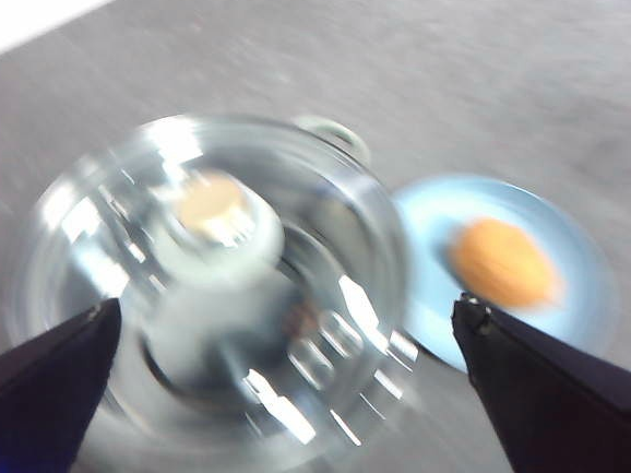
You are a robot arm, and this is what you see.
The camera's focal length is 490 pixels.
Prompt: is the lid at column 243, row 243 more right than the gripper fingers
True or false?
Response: False.

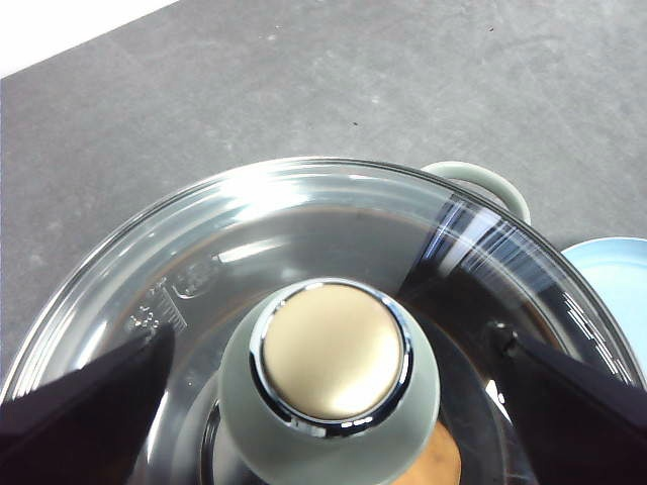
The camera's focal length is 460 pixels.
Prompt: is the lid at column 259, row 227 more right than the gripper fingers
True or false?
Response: False.

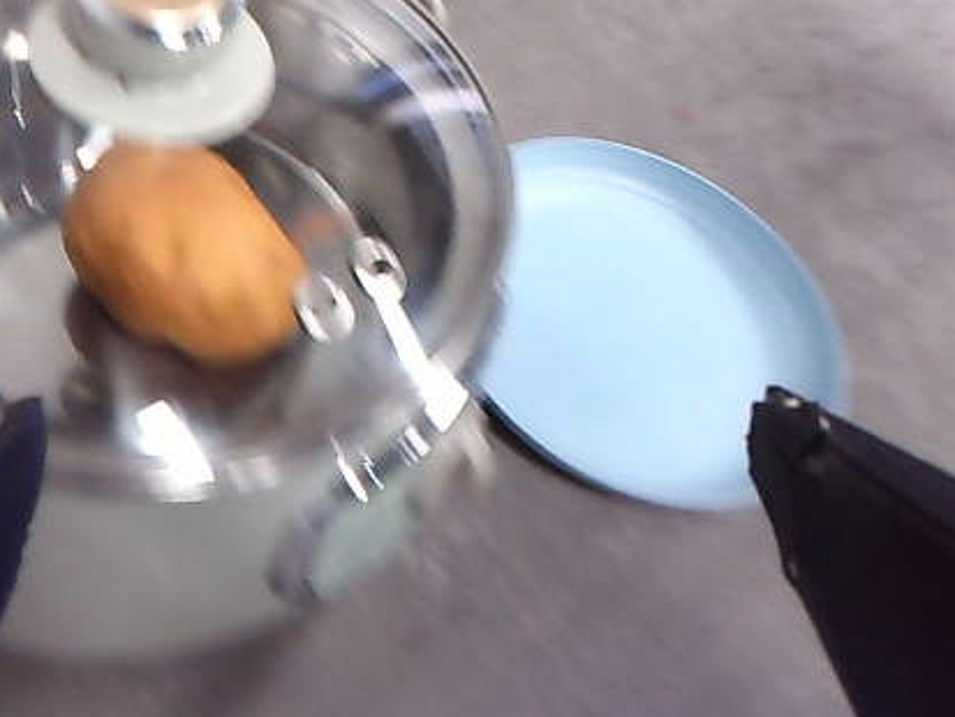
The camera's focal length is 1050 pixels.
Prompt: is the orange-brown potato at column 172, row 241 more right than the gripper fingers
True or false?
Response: False.

